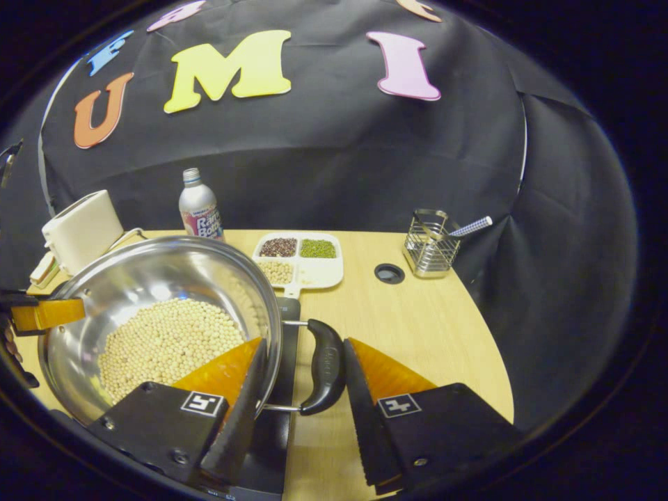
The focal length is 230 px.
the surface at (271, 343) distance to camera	5.0in
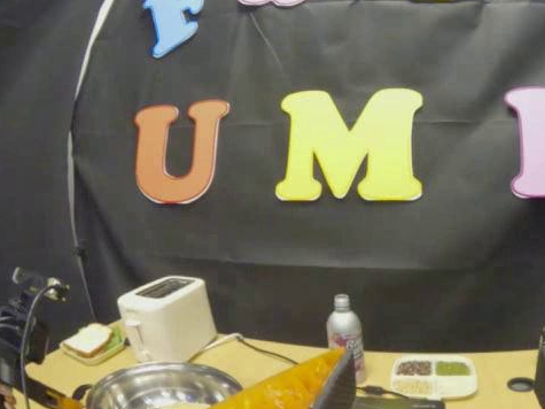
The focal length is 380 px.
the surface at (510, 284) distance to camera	27.8in
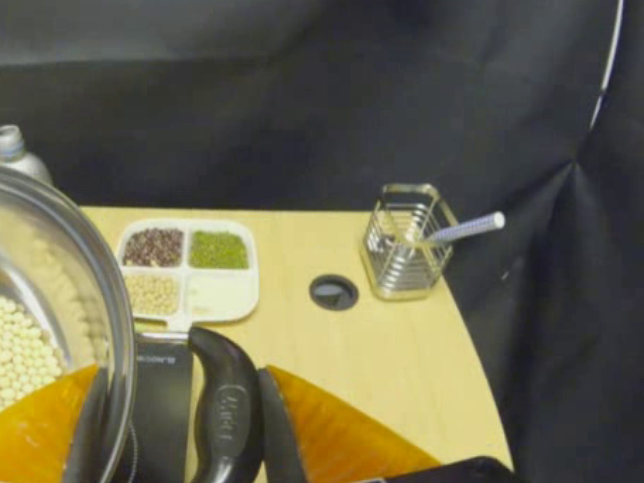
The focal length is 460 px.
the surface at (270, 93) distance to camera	23.7in
